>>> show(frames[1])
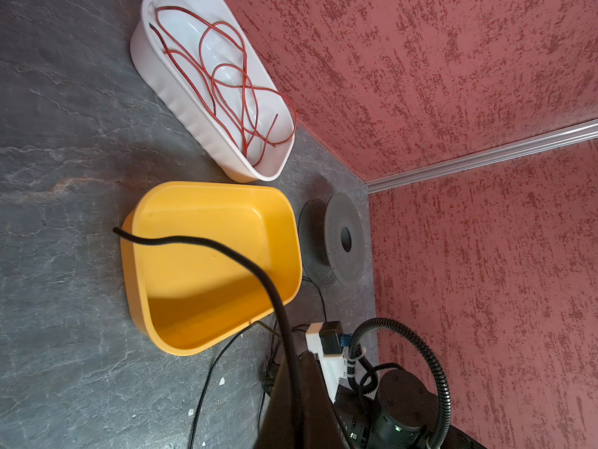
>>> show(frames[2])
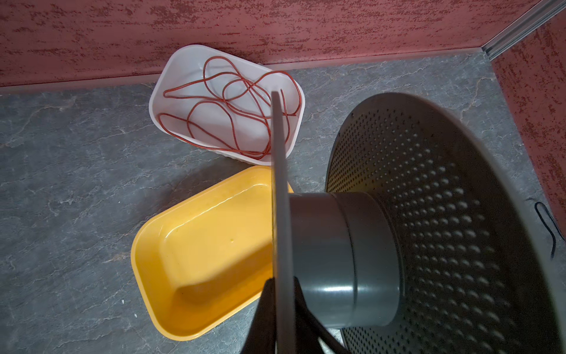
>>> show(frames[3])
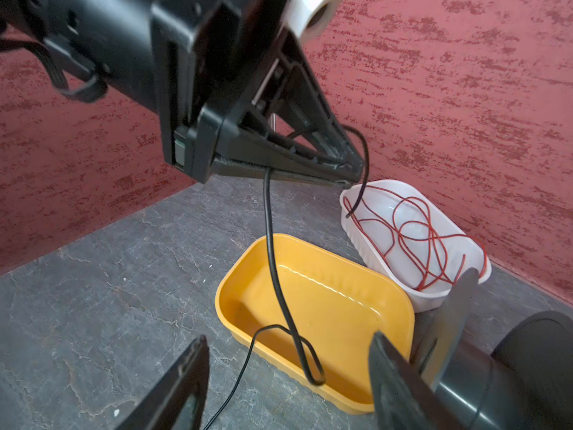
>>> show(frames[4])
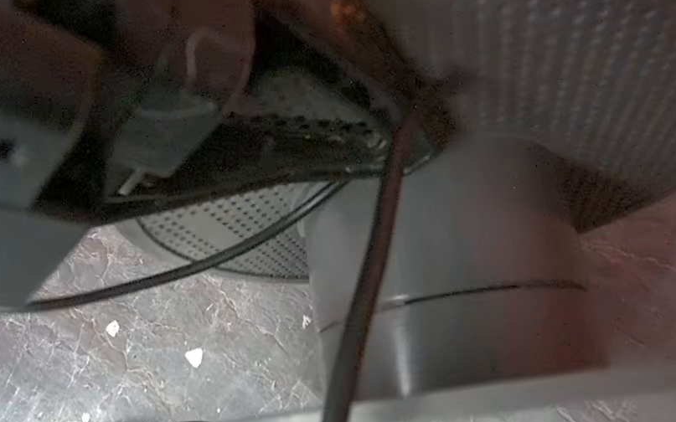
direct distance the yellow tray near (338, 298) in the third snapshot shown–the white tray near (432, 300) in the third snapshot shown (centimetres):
13.0
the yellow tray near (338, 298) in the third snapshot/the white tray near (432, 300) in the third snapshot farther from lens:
yellow tray
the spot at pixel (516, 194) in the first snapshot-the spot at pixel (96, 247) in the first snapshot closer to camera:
spot at pixel (96, 247) in the first snapshot
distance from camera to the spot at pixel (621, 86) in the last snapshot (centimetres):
13.2
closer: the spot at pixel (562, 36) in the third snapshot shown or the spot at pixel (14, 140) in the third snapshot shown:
spot at pixel (562, 36) in the third snapshot shown
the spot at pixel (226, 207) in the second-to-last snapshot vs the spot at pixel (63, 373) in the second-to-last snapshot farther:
spot at pixel (226, 207) in the second-to-last snapshot
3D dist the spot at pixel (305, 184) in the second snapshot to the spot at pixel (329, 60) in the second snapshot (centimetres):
27.9
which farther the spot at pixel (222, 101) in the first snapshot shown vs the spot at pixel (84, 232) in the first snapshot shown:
spot at pixel (222, 101) in the first snapshot shown
